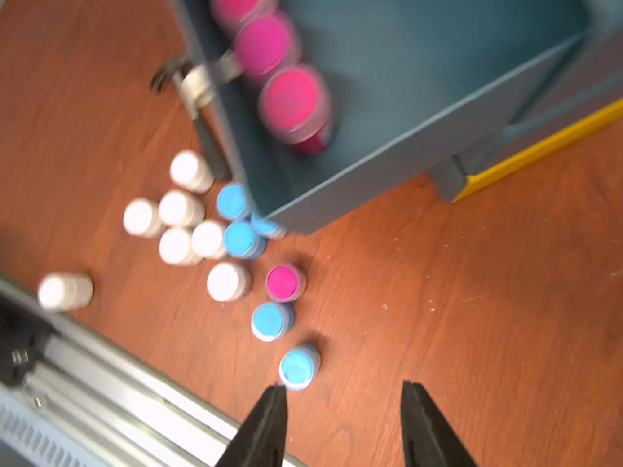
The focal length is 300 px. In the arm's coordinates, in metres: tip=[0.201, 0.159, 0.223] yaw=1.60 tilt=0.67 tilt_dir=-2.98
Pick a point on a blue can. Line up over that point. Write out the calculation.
Blue can: pixel (298, 367)
Going straight down, the gripper lands at: (372, 331)
Gap right in the picture ≈ -0.065 m
Gap up in the picture ≈ -0.027 m
Picture right, in the arm's axes = (cos(yaw), sin(yaw)) = (cos(1.60), sin(1.60)) = (-0.029, 1.000)
Picture up, in the arm's axes = (-sin(yaw), cos(yaw)) = (-1.000, -0.029)
Move = gap right · picture right + gap up · picture up = -0.065 · (-0.029, 1.000) + (-0.027) · (-1.000, -0.029) = (0.029, -0.064) m
Goal = tip + move = (0.201, 0.159) + (0.029, -0.064) = (0.230, 0.095) m
Length of the move = √(0.029² + (-0.064)²) = 0.070 m
Lined up to begin with (within 0.02 m)? 0.070 ≥ 0.02, so no
